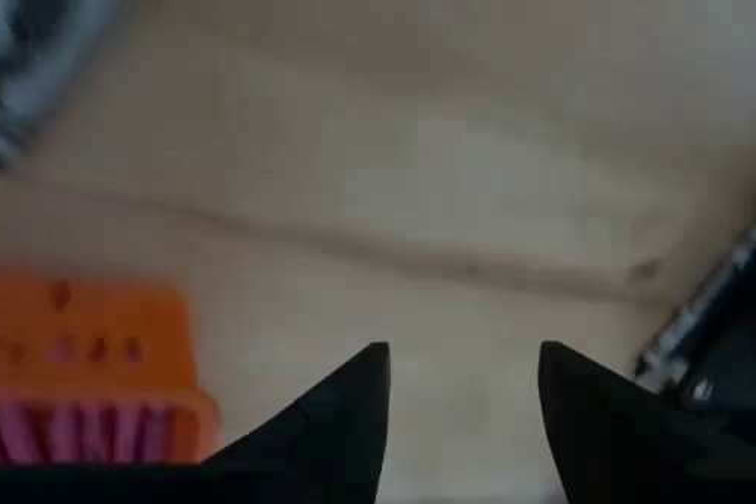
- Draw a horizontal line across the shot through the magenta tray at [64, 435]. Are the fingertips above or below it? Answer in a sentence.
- The fingertips appear above the magenta tray at [64, 435] in the shot.
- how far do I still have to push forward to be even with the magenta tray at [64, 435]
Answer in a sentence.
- It's 2.0 cm.
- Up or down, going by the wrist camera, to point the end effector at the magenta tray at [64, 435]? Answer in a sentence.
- The gripper should go down.
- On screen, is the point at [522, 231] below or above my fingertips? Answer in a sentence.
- In the image, the point at [522, 231] is above the fingertips.
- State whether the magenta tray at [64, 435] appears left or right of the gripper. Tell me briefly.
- Hmm, left.
